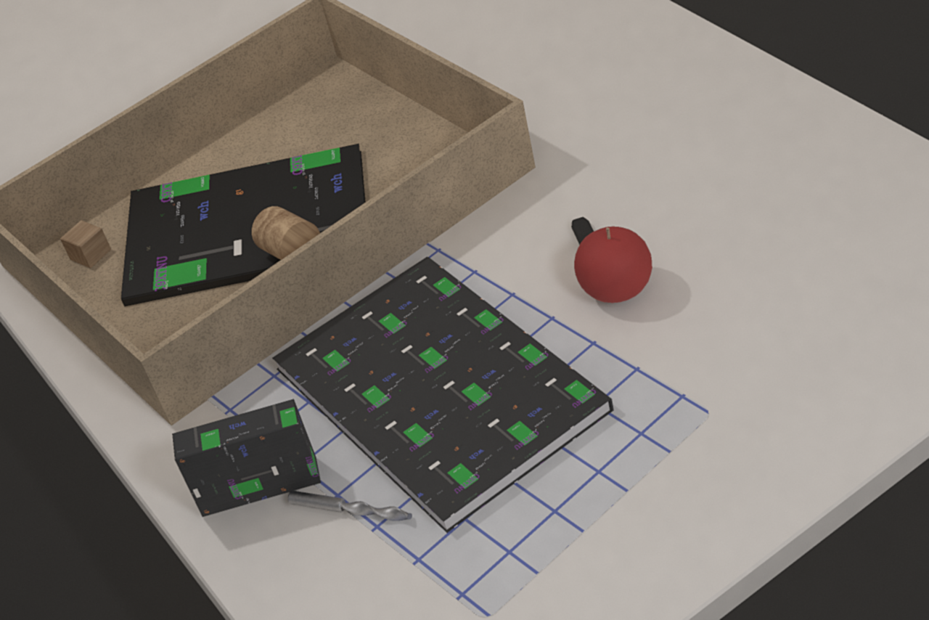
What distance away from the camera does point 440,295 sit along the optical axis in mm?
1246

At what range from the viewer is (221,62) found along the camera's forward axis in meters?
1.454

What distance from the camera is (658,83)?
1.421 m

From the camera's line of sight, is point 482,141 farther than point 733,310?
Yes

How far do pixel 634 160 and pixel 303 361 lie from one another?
35.4 cm

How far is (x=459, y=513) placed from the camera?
3.576 ft

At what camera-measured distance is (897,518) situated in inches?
71.86

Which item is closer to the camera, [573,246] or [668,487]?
[668,487]

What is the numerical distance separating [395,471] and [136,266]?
366 millimetres

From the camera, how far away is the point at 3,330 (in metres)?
2.370

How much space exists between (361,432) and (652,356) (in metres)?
0.232

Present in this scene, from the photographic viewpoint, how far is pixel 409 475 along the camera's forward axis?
1.114 metres

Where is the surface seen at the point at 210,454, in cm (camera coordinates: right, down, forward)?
(-18.3, 10.5, 109.8)

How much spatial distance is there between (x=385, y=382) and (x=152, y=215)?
0.338 meters

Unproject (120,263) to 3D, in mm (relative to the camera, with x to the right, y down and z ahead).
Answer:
(-309, -41, 1369)

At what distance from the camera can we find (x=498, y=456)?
1.112 m

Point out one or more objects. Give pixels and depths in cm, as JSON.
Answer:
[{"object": "box", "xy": [246, 457], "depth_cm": 110.8}]

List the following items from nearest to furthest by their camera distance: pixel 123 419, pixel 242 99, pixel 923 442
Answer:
1. pixel 923 442
2. pixel 123 419
3. pixel 242 99
